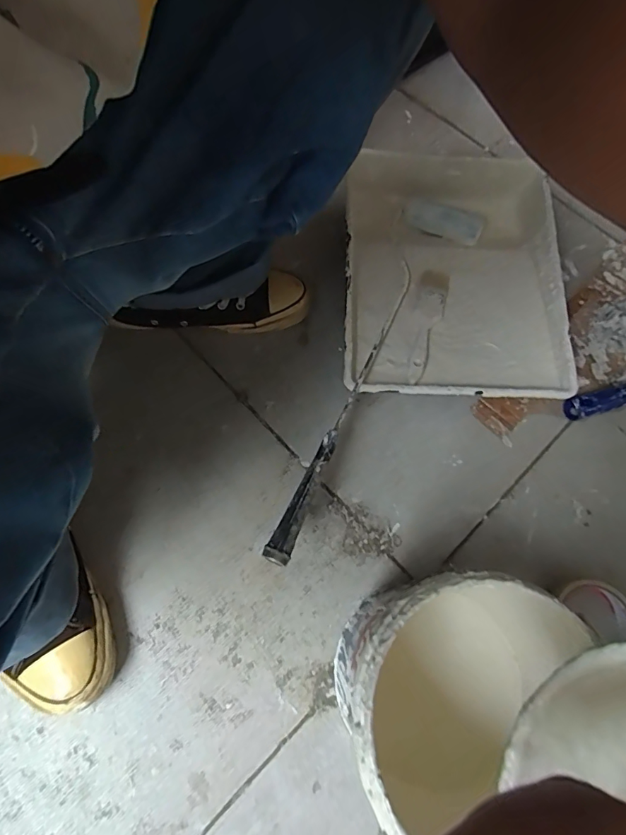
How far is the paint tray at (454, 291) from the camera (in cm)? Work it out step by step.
Edges: (460, 156), (460, 395)
Real size ≈ 32.7 cm
Size in the image = 395 − 156 = 239 px
Focal length ≈ 440 px
Distance = focal length × real size ÷ size in the image = 440 × 32.7 ÷ 239 = 60.2 cm
